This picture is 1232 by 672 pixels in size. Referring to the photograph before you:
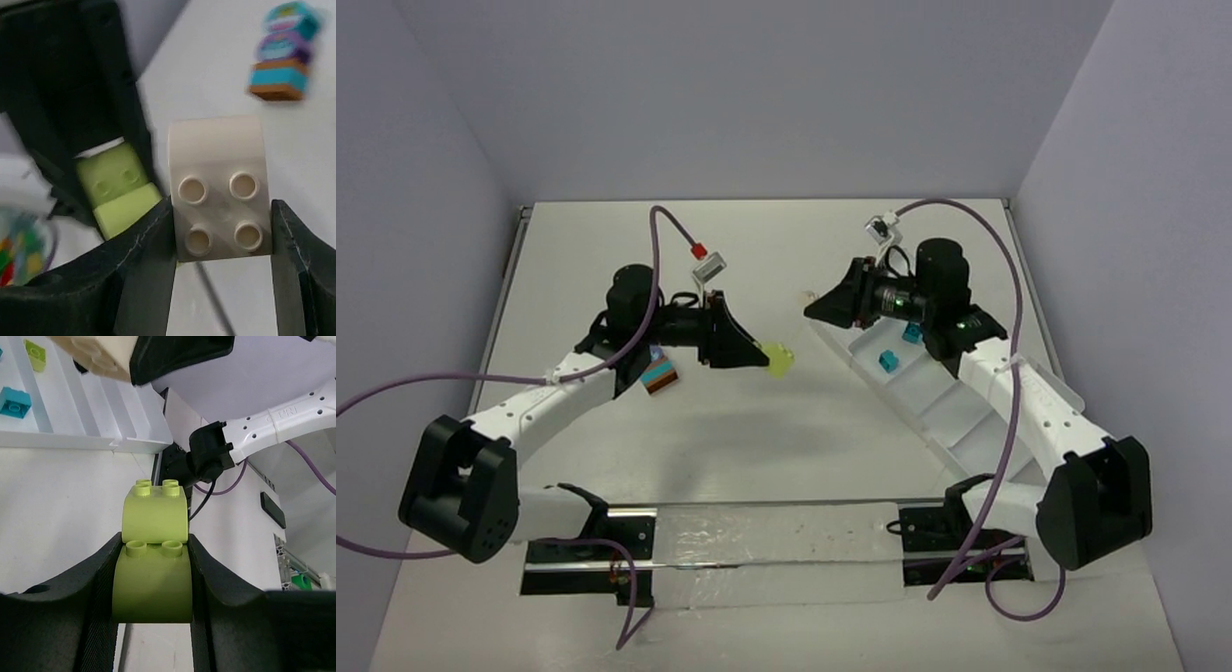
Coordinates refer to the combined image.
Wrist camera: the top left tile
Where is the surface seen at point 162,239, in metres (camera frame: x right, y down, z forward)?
(-0.001, 0.020, 0.117)

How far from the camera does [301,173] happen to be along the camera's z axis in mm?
417

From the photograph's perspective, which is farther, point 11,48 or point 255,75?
point 255,75

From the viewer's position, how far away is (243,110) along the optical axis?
0.523 meters

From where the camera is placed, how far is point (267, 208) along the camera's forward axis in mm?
133

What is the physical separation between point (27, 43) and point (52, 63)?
0.054 feet

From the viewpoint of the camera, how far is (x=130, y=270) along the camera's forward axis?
86 millimetres

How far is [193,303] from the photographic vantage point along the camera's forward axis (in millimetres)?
504

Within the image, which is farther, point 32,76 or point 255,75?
point 255,75

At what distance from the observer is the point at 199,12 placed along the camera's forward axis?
0.685m

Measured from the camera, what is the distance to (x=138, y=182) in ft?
0.748

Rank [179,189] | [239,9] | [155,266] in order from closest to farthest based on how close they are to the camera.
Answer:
[155,266] < [179,189] < [239,9]

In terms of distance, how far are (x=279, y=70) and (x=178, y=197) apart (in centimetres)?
35.4

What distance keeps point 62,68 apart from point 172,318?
0.391 metres

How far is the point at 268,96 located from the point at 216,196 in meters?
0.363

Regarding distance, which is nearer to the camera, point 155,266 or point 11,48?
point 155,266

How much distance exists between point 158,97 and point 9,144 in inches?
12.60

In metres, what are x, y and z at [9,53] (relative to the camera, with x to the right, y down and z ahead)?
(-0.077, -0.057, 0.212)

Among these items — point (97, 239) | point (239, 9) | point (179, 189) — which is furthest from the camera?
point (97, 239)

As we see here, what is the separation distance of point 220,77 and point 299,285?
53.9 cm

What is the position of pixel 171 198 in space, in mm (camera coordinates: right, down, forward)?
(2, 10, 137)

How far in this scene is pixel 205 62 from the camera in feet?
2.062

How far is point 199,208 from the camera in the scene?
13.6 cm
